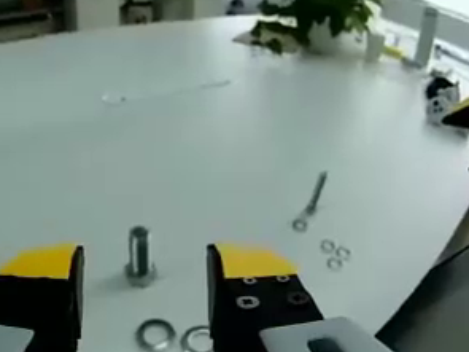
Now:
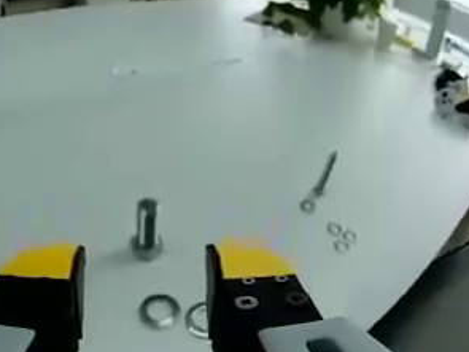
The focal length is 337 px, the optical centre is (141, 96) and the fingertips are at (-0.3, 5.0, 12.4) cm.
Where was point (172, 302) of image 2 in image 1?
[168, 326]
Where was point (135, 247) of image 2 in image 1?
[129, 274]
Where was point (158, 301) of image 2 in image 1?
[153, 326]
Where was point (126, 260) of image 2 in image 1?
[121, 286]
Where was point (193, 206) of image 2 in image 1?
[185, 230]
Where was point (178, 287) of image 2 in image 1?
[173, 312]
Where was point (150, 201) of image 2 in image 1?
[141, 229]
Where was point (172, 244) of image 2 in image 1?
[166, 269]
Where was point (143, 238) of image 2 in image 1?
[137, 265]
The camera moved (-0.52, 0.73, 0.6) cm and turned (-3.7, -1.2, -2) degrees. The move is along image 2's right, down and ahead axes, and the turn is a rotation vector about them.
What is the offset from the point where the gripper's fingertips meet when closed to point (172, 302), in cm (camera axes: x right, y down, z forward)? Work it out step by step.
In image 1: (168, 326)
Lens distortion: too large to triangulate
Depth ≈ 26.0 cm
Right of the camera ≈ 2.8 cm
Down from the camera ≈ 18.4 cm
Offset = (right, down, depth) - fingertips = (2.8, 18.4, 26.0) - (-0.3, 5.0, 12.4) = (3.1, 13.4, 13.6) cm
Between the fingers? no
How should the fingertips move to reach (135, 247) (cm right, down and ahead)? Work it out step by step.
In image 1: (129, 274)
Lens distortion: too large to triangulate
Depth ≈ 30.5 cm
Right of the camera ≈ -0.6 cm
Down from the camera ≈ 14.7 cm
Offset = (right, down, depth) - fingertips = (-0.6, 14.7, 30.5) - (-0.3, 5.0, 12.4) = (-0.3, 9.7, 18.1) cm
Between the fingers? no
